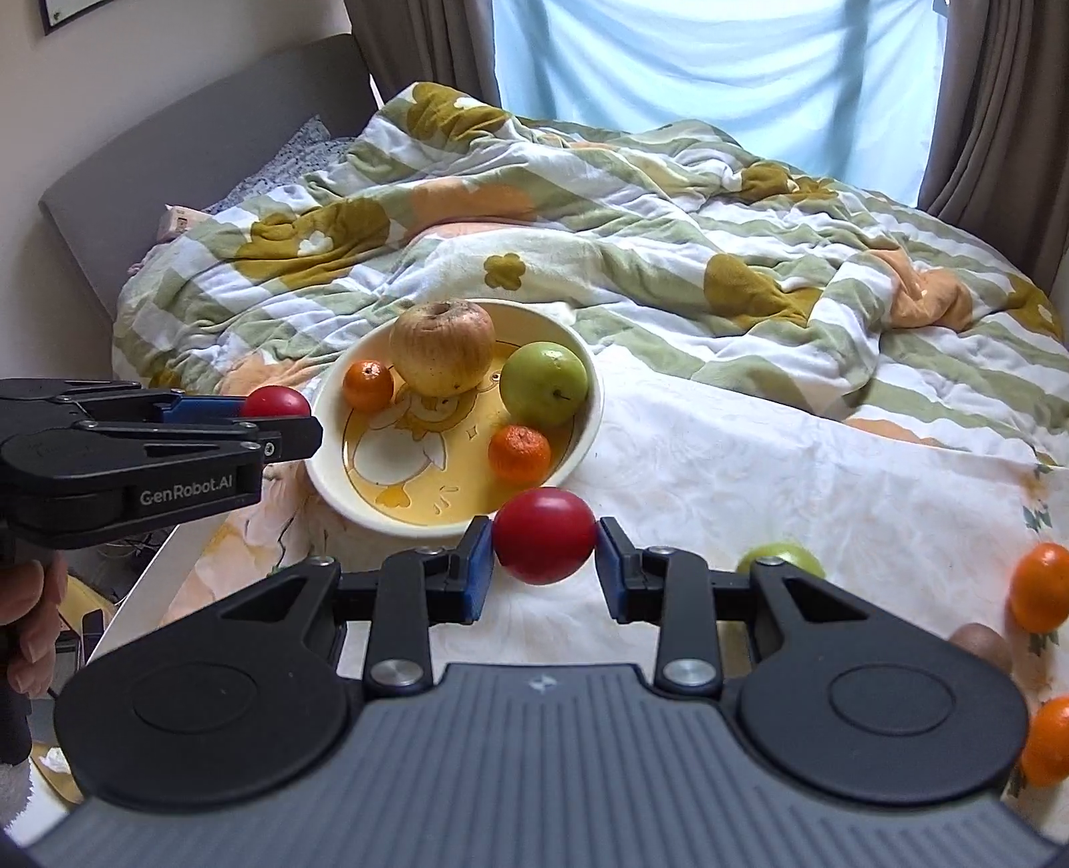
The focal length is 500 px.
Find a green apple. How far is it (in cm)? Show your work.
Position in the image: (543, 378)
Edges: (499, 385), (588, 385)
Span in the image = 588 - 499 = 89 px
True span ≈ 5.3 cm
Distance from the camera = focal length * true span / span in the image = 500 * 5.3 / 89 = 29.8 cm
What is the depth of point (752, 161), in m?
0.97
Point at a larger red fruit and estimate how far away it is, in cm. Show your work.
Position in the image: (543, 535)
Edges: (507, 570), (579, 498)
Span in the image = sqrt((579 - 507)^2 + (570 - 498)^2) = 102 px
True span ≈ 2.8 cm
Distance from the camera = focal length * true span / span in the image = 500 * 2.8 / 102 = 13.7 cm
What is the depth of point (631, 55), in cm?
112.9
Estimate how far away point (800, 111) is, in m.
1.03
